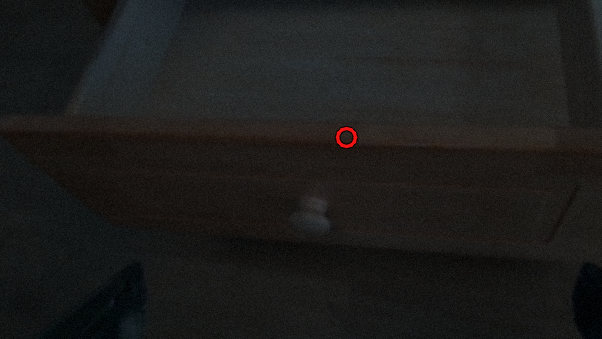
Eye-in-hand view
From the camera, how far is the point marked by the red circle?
262mm

